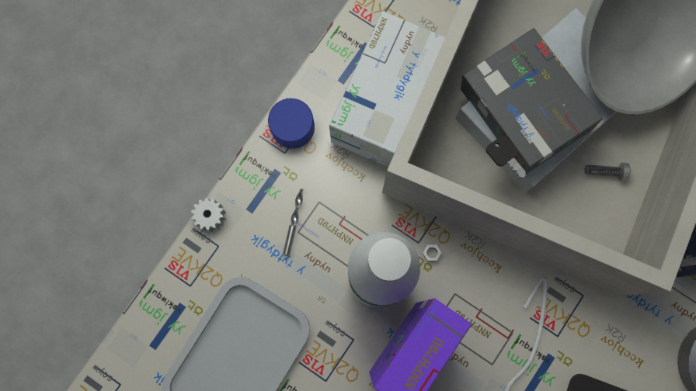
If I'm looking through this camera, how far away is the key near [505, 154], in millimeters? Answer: around 695 millimetres
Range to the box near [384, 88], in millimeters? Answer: around 721 millimetres
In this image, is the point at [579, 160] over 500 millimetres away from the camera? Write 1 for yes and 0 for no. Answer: 1
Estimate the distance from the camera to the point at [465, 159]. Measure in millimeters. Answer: around 780 millimetres
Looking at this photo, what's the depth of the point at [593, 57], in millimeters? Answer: around 722 millimetres
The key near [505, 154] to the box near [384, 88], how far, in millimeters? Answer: around 129 millimetres
